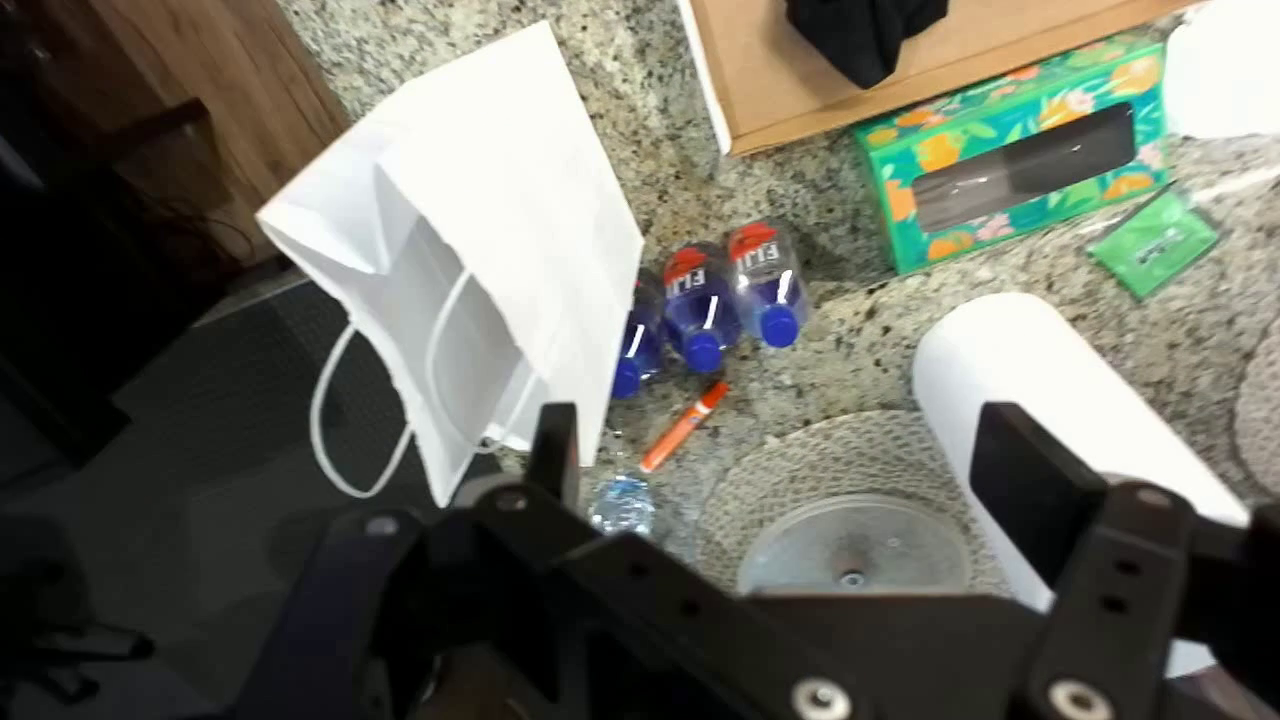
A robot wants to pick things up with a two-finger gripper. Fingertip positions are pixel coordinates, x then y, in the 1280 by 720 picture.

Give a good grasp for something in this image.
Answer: [[775, 350], [804, 284]]

